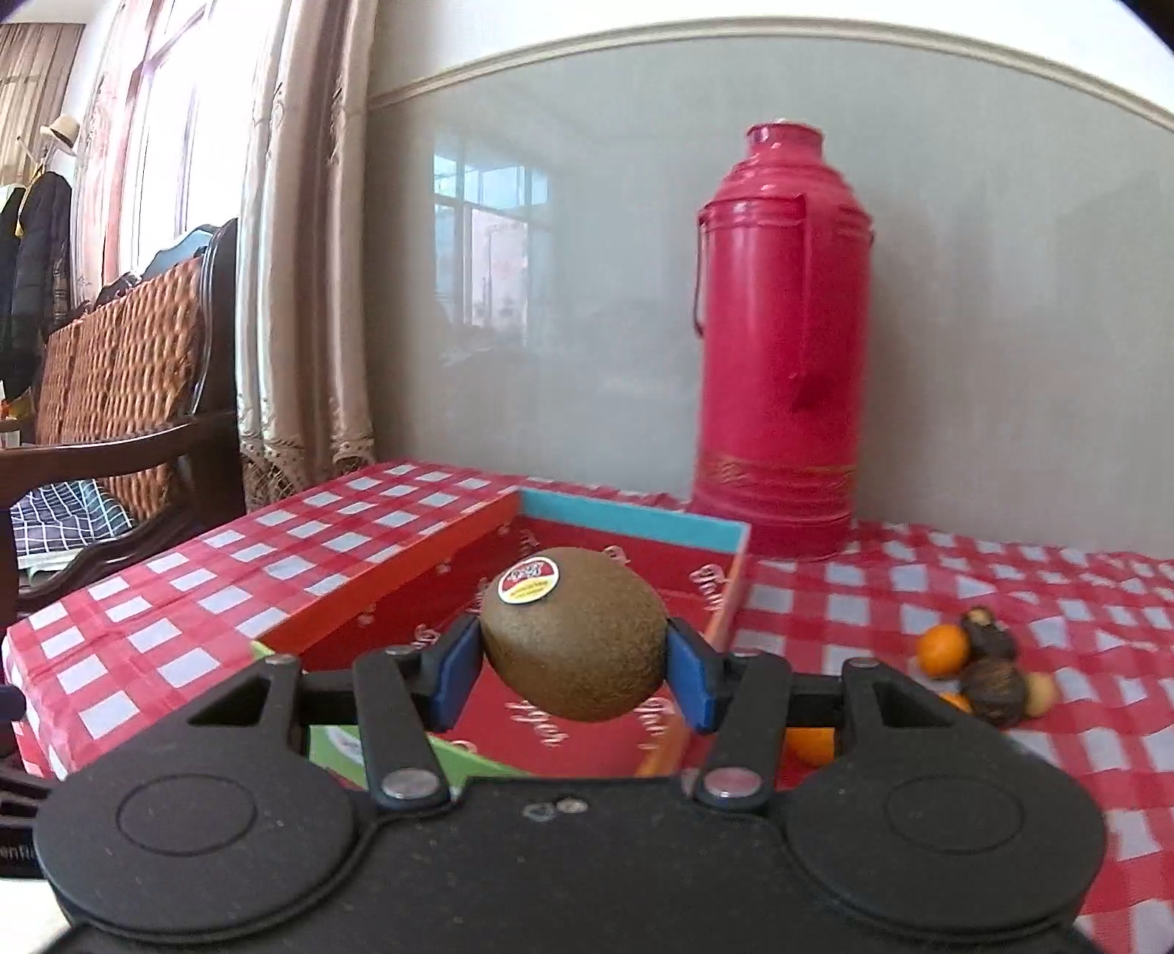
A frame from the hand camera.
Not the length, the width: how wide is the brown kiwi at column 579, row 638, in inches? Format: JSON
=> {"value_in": 1.7}
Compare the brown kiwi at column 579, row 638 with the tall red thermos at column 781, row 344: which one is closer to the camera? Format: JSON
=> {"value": "brown kiwi"}
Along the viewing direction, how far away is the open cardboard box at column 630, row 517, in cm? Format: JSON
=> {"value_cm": 35.7}
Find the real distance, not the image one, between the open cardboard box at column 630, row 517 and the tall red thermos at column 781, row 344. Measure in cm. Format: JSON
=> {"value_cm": 16.5}
